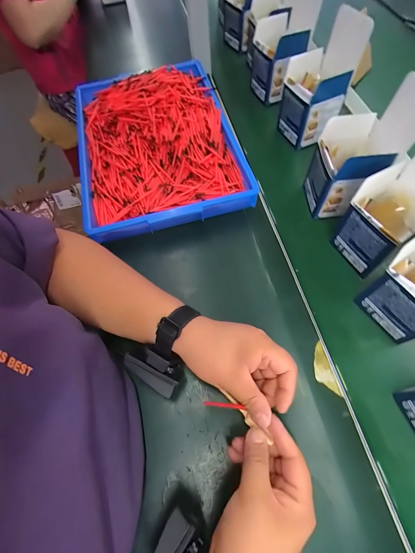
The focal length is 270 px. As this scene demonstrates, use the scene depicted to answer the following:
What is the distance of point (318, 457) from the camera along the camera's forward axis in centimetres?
31.8

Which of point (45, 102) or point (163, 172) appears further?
point (45, 102)

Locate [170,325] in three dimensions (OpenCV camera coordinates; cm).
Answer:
(-4.0, 5.2, 28.9)

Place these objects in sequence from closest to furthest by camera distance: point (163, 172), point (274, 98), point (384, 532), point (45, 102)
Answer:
point (384, 532), point (163, 172), point (274, 98), point (45, 102)

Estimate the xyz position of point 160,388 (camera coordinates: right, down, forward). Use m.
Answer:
(-0.054, 0.128, 0.308)

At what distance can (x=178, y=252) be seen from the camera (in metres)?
0.48

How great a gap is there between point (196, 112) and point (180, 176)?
5.71 inches

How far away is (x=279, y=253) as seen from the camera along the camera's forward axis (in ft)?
1.56

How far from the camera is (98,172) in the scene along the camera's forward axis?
1.614 ft

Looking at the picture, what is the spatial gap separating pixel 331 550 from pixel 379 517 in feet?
0.20

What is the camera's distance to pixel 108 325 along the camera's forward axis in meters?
0.32

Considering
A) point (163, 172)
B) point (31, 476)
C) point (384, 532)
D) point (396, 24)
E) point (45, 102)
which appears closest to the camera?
point (31, 476)

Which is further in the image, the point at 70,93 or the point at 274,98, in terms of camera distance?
the point at 70,93

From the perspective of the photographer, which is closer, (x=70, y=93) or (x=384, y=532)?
(x=384, y=532)

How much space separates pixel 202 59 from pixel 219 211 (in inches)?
22.17

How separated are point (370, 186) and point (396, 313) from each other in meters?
0.17

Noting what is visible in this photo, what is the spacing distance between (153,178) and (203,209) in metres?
0.13

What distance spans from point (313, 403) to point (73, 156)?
135.9cm

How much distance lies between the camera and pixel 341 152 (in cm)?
42.8

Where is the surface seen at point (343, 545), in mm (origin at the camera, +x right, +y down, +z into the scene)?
(139, 275, 277)

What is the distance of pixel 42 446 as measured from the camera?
0.20 metres

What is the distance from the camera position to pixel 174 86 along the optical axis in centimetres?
55.5

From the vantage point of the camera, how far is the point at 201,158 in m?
0.49
